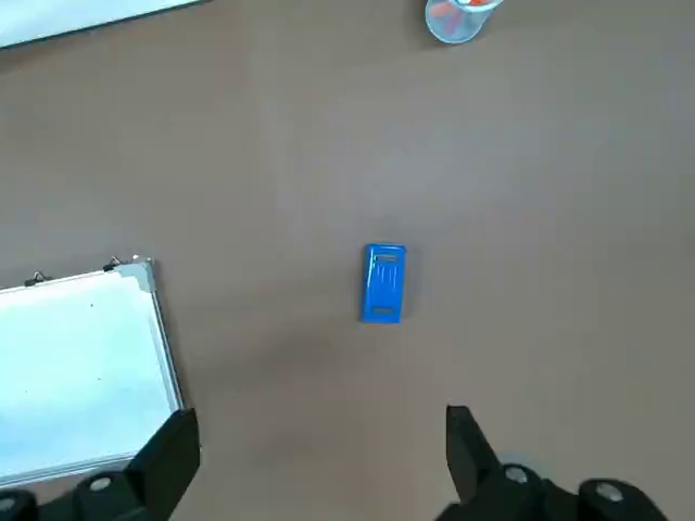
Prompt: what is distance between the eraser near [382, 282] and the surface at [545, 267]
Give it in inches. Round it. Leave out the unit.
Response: 9

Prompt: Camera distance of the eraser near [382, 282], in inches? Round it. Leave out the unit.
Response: 22

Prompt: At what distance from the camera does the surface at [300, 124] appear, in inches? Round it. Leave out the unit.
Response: 23

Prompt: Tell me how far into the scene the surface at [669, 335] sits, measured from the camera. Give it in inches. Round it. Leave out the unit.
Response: 24

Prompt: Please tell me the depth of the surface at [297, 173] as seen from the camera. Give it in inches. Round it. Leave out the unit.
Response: 23

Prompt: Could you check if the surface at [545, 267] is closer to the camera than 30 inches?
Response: yes

